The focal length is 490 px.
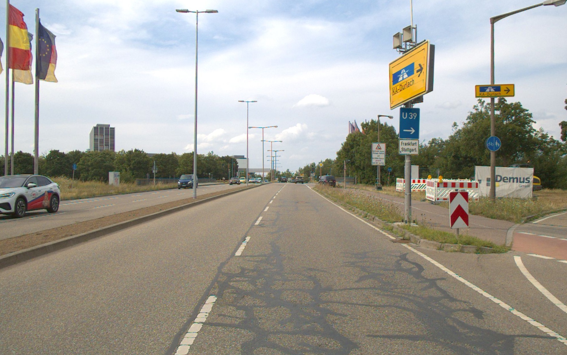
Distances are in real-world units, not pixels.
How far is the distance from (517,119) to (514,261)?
50633mm

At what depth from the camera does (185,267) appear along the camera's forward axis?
804cm

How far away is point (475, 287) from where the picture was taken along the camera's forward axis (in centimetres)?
691

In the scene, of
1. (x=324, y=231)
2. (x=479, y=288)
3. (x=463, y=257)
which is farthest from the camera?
(x=324, y=231)

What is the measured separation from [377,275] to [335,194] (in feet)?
86.4

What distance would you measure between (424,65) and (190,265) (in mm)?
8787

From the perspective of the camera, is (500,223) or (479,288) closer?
(479,288)

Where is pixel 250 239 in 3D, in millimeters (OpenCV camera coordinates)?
(-773, 1374, 11521)

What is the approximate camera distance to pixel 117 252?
377 inches

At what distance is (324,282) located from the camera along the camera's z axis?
713 cm

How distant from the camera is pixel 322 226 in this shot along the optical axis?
14533 mm

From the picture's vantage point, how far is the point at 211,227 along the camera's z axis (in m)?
14.2

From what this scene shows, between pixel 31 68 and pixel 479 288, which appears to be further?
pixel 31 68

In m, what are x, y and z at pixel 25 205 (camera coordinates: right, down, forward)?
(-9.99, 1.01, 19.18)

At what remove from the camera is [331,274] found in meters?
7.67

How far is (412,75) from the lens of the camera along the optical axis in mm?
14221

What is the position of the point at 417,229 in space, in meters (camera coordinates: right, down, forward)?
(3.33, 1.23, 12.24)

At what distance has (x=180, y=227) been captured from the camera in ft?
46.4

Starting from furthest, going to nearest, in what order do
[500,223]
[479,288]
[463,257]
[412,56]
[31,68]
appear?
[31,68] > [500,223] > [412,56] > [463,257] > [479,288]

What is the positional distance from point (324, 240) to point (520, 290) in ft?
16.7

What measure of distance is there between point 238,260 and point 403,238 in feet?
16.3

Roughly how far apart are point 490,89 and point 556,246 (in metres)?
10.5

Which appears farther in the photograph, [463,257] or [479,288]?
[463,257]
